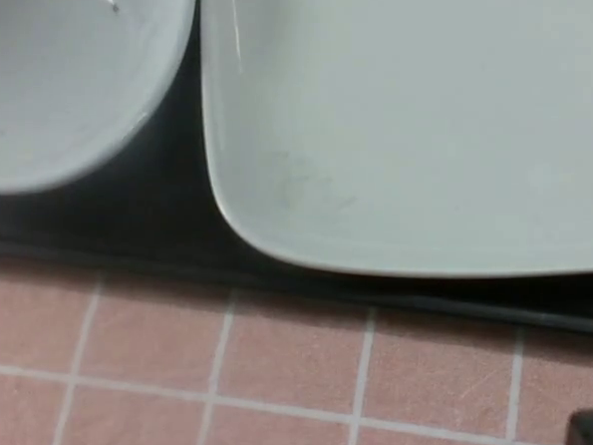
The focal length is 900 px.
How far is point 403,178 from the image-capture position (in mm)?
319

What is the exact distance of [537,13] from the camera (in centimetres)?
33.6

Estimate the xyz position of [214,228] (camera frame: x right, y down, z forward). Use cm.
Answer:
(-2.9, 0.2, 32.6)

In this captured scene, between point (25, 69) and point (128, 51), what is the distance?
41mm

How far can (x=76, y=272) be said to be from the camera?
13.19 inches

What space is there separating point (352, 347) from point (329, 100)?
0.093m

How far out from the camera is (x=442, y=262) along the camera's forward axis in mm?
287

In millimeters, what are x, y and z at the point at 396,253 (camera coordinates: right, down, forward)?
(33, 10, 293)

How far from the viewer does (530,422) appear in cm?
28.8

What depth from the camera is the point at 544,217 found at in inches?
11.88

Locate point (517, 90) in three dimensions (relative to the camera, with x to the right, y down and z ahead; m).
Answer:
(0.080, -0.048, 0.325)

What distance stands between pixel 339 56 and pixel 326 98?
1.9 centimetres

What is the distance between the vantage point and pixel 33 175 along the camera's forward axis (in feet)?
1.069

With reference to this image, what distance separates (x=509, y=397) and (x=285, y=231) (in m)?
0.092

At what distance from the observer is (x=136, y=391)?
0.315m

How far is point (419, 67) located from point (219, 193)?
0.092 meters

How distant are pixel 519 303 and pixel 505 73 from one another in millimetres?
89

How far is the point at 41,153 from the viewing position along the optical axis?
34.5 centimetres
